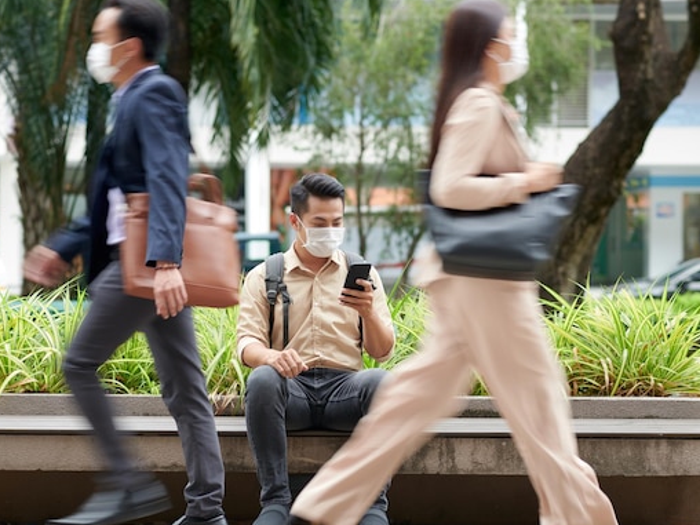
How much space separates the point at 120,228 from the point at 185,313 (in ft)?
1.31

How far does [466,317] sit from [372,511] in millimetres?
1597

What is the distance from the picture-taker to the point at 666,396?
241 inches

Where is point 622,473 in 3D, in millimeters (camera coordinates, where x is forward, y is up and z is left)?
(5394, -866, -1118)

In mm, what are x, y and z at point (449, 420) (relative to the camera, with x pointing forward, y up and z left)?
(5668, -686, -432)

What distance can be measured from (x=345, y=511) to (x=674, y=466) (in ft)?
6.72

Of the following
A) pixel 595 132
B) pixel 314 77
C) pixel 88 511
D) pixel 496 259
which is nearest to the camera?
pixel 496 259

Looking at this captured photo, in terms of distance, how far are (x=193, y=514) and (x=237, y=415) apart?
1188mm

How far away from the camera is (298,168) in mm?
37000

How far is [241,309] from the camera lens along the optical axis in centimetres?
521

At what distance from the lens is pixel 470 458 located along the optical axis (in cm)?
536

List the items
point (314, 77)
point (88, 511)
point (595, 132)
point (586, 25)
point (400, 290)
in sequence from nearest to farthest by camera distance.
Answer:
point (88, 511), point (400, 290), point (595, 132), point (314, 77), point (586, 25)

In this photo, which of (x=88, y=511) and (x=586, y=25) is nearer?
(x=88, y=511)

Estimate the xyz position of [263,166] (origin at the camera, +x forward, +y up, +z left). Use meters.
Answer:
(39.23, 2.89, 2.58)

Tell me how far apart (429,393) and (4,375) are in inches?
108

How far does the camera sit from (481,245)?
3642mm

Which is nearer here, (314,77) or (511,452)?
(511,452)

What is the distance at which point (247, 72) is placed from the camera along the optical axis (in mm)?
12670

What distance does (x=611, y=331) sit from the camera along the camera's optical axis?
20.6 ft

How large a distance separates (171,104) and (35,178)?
15784 millimetres

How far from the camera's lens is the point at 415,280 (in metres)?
4.07

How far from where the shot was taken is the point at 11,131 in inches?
819

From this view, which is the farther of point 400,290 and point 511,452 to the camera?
point 400,290
